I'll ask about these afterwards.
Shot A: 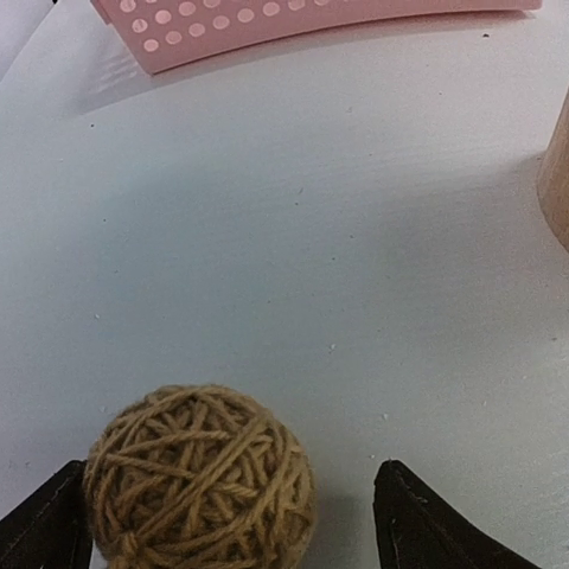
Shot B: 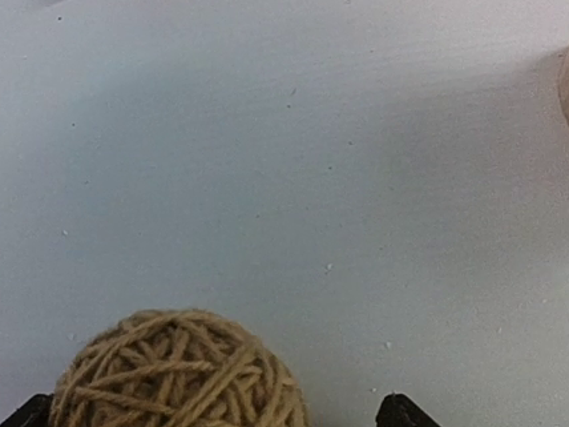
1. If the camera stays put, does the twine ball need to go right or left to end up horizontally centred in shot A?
right
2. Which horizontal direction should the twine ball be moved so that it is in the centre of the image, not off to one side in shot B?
right
